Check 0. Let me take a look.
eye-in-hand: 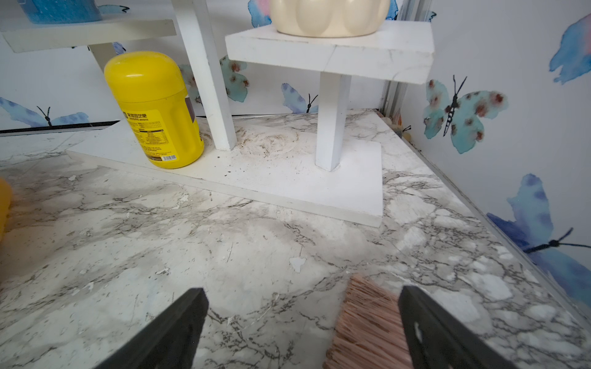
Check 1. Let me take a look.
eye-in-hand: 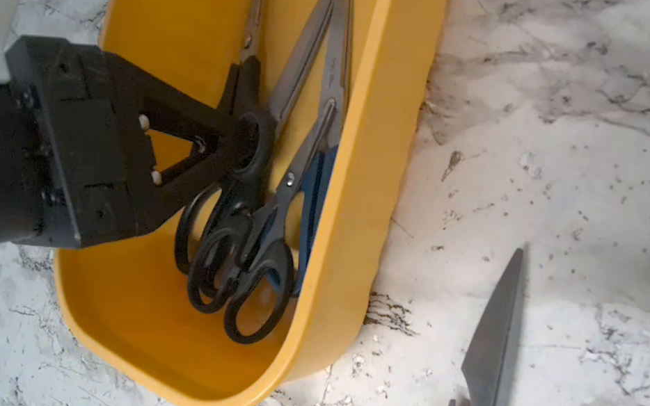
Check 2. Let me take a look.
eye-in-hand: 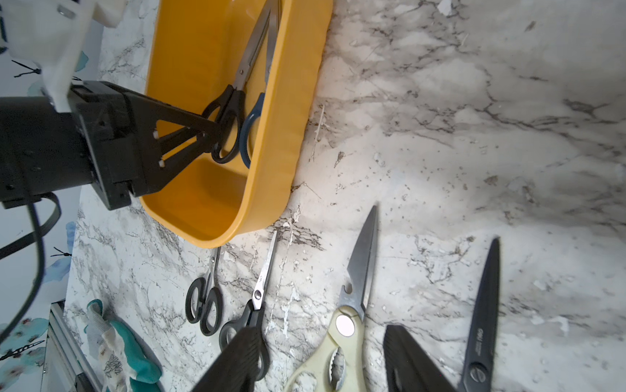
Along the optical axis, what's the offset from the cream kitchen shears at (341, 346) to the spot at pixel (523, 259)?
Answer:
-2 in
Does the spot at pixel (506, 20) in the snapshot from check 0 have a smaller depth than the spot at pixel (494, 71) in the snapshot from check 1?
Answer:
no
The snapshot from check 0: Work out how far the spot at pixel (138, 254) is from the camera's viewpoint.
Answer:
8 in
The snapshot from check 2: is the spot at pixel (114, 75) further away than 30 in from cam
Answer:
no
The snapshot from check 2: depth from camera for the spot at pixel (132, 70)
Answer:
16 in
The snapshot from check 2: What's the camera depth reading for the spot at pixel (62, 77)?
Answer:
5 in
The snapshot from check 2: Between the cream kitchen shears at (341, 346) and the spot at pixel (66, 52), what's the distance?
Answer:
10 in
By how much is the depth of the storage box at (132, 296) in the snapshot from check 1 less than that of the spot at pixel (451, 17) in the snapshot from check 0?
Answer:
3 in
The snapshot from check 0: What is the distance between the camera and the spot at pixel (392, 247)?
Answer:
8 in
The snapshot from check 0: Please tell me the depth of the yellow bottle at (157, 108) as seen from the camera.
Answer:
9 in
